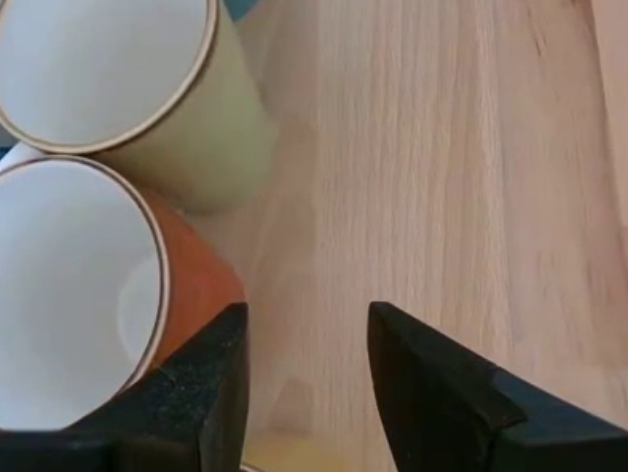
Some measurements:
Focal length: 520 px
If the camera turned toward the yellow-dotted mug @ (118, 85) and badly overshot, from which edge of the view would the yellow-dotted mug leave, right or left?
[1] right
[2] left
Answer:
[1] right
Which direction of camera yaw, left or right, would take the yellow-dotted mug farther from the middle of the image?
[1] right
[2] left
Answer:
[1] right
